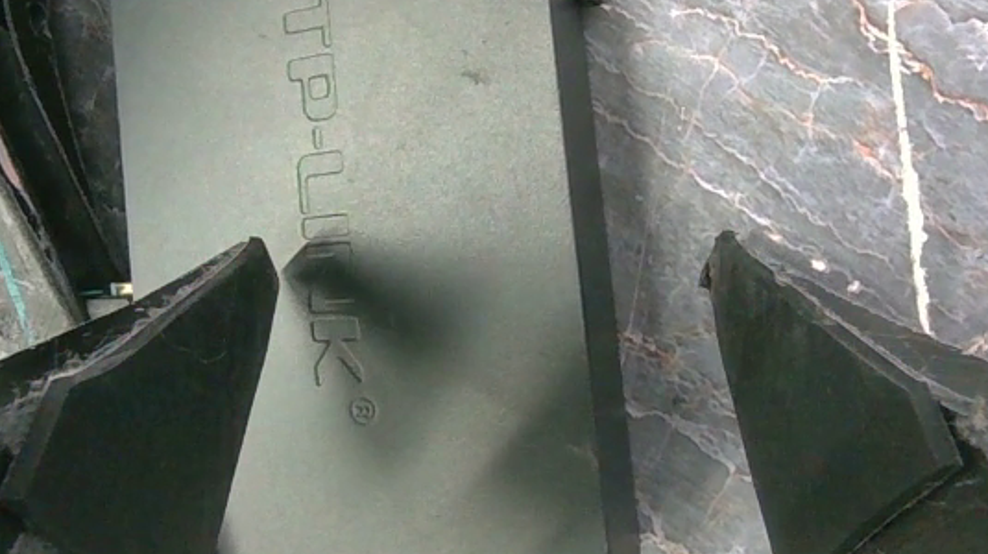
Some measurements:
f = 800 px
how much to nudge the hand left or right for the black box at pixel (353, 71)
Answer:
Roughly 26 mm left for the black box.
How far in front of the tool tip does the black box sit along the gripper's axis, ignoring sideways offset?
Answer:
It's 29 mm.
